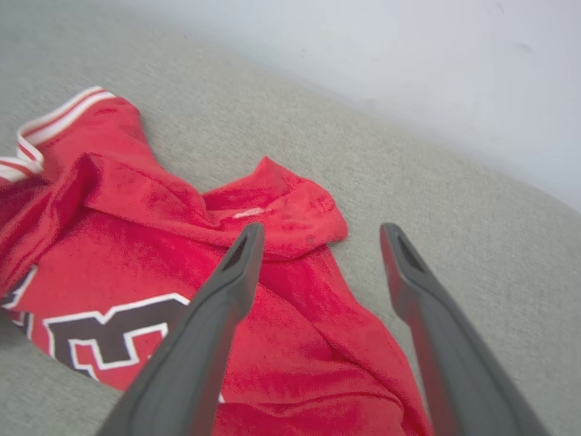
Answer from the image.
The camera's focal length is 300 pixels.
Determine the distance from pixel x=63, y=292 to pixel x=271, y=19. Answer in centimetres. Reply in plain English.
The Euclidean distance from pixel x=63, y=292 to pixel x=271, y=19 measures 43.2 centimeters.

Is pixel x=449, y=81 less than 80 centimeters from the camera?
yes

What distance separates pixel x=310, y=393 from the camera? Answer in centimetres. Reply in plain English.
Measured from the camera, pixel x=310, y=393 is 16.1 centimeters away.

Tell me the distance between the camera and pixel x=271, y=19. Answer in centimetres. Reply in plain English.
Measured from the camera, pixel x=271, y=19 is 42.5 centimeters away.

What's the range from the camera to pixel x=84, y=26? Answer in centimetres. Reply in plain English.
The photo places pixel x=84, y=26 at a depth of 33.3 centimeters.

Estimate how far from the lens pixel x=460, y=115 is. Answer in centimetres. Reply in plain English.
Pixel x=460, y=115 is at a depth of 41.3 centimeters.

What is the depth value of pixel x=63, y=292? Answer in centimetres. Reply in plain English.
Pixel x=63, y=292 lies at roughly 15.7 centimeters from the camera.

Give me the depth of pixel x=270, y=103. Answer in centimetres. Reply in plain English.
From the lens, pixel x=270, y=103 is about 30.5 centimeters away.

